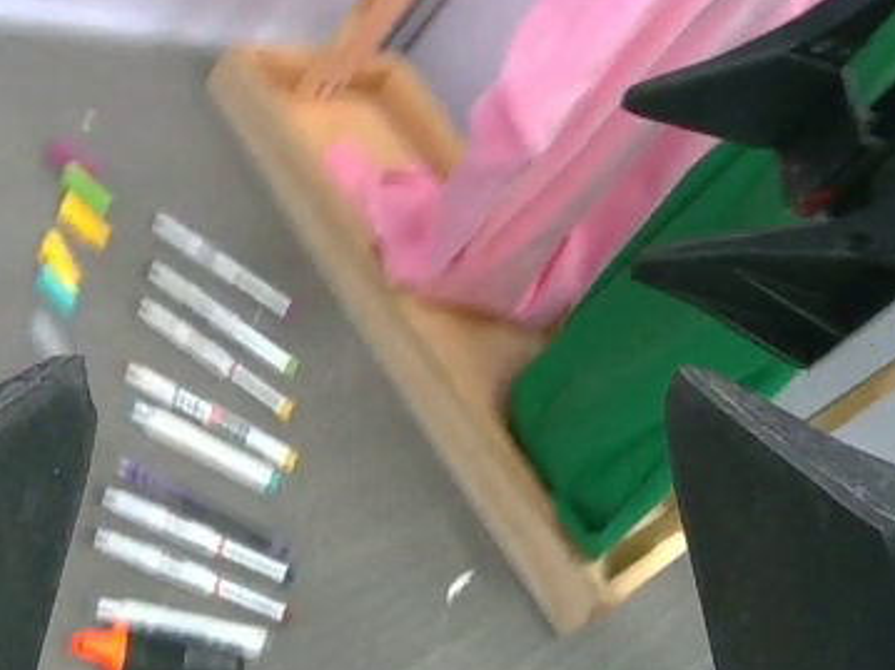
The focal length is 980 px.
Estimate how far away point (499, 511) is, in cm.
74.1
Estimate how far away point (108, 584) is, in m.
0.543
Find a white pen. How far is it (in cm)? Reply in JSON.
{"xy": [123, 549], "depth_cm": 55.7}
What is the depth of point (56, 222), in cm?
68.5
